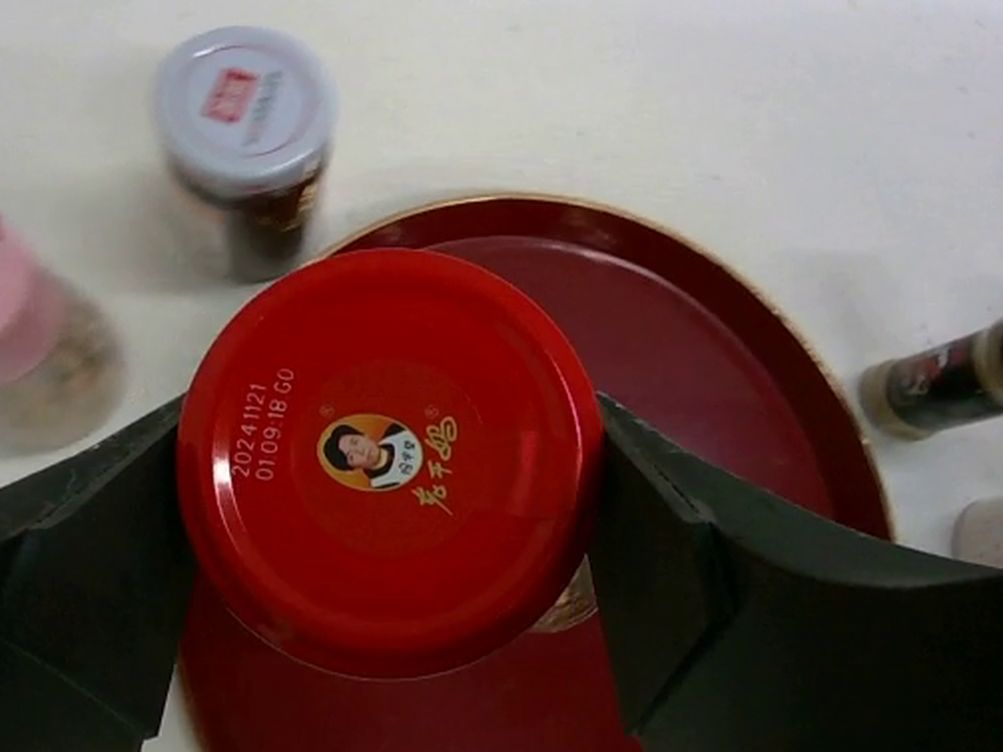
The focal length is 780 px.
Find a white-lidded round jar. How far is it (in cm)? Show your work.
Location: (244, 98)
Opposite edges: (160, 135), (324, 167)
Apparent span = √((324 - 160)² + (167 - 135)²) = 167 px
Actual span ≈ 5.6 cm
Distance from the camera = focal length × actual span / apparent span = 780 × 5.6 / 167 = 26.2 cm
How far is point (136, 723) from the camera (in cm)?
10.6
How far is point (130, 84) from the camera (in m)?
0.363
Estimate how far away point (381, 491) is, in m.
0.113
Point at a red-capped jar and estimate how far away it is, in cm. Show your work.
Location: (389, 423)
Opposite edges: (370, 677), (406, 250)
Apparent span = √((406 - 370)² + (677 - 250)²) = 429 px
Actual span ≈ 6.5 cm
Distance from the camera = focal length × actual span / apparent span = 780 × 6.5 / 429 = 11.8 cm
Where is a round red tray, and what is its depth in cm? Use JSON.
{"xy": [668, 334], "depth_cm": 36.6}
